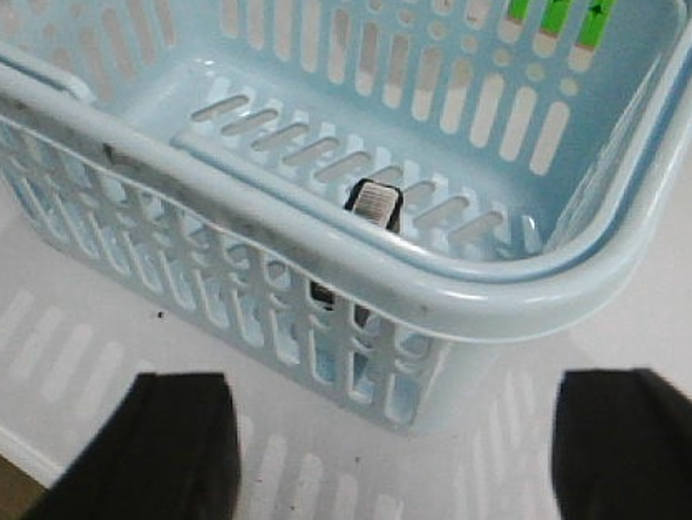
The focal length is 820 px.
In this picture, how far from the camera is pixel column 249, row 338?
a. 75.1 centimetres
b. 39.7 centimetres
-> b
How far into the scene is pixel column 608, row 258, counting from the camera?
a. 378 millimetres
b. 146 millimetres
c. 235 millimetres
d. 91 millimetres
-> c
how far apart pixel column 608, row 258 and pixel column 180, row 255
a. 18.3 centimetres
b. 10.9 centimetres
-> a
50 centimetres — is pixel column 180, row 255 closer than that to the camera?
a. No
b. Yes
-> b
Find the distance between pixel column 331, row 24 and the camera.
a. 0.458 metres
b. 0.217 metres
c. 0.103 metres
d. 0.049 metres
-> a
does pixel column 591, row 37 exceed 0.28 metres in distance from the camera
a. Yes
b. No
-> a
